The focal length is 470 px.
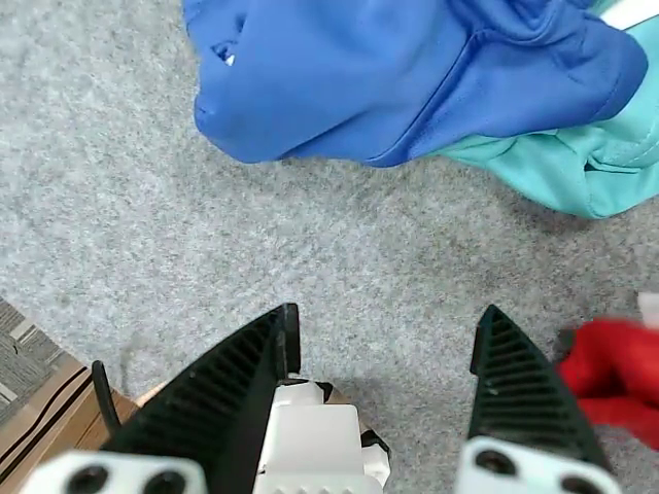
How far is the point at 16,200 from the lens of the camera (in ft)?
0.729

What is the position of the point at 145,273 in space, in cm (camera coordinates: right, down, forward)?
(-8.5, 1.6, 23.1)

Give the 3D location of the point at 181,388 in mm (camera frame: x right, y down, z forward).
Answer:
(-27, 30, 94)

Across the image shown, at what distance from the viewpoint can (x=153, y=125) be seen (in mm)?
208

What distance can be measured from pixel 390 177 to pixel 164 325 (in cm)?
13.7

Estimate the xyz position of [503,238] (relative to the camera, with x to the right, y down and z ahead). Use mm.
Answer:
(88, -1, 223)

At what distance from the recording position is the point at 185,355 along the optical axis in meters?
0.248

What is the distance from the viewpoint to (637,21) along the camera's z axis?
0.178 meters

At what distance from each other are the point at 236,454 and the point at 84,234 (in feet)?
0.582

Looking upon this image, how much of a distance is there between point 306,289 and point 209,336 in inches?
2.26

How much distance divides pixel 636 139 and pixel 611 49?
1.97 inches

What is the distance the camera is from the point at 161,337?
24.5 cm

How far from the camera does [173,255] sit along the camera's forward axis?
8.97 inches

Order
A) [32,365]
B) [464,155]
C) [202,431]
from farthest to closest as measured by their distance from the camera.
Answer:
[32,365] > [464,155] > [202,431]

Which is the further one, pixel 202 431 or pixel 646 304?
pixel 646 304

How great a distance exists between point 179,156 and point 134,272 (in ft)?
0.207

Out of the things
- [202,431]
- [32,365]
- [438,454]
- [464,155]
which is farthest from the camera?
[32,365]

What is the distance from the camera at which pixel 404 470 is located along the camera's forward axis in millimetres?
270

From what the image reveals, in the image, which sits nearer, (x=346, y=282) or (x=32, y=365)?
(x=346, y=282)

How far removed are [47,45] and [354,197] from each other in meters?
0.146

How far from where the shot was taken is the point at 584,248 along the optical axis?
224 millimetres

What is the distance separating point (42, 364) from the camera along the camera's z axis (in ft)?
3.875
